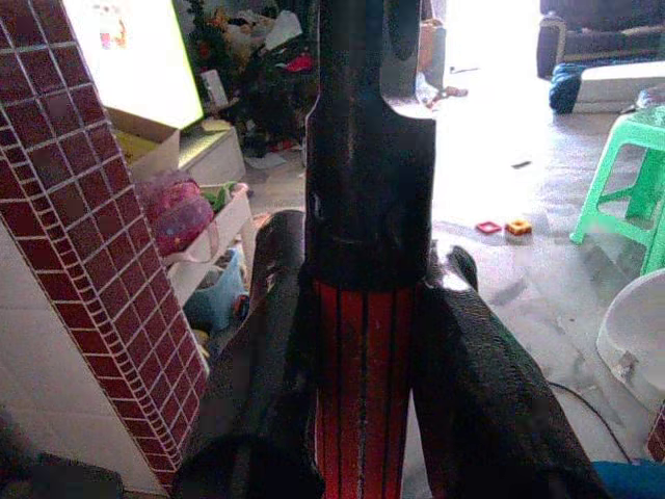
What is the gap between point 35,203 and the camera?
49.1 centimetres

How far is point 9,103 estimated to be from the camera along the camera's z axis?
1.507ft

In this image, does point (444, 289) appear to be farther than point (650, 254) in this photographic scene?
No

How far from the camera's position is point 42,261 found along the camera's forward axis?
52.8 cm

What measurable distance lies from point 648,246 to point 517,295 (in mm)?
343

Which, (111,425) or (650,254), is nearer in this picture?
(111,425)

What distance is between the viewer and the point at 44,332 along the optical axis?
1.974 feet

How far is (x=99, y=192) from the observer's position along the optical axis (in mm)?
578

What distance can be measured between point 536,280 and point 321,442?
1.182m

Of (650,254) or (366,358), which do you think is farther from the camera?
(650,254)

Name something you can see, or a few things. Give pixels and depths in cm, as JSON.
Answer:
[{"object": "red-and-black dustpan handle", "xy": [367, 311], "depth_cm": 7.2}]

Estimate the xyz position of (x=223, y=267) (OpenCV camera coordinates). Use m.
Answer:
(-0.298, 0.049, 1.131)

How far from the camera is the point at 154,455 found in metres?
0.696

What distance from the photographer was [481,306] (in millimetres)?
72

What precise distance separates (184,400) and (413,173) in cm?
76.5

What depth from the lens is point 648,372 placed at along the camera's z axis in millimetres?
808

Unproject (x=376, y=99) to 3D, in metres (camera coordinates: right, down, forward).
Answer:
(0.006, -0.022, 0.063)
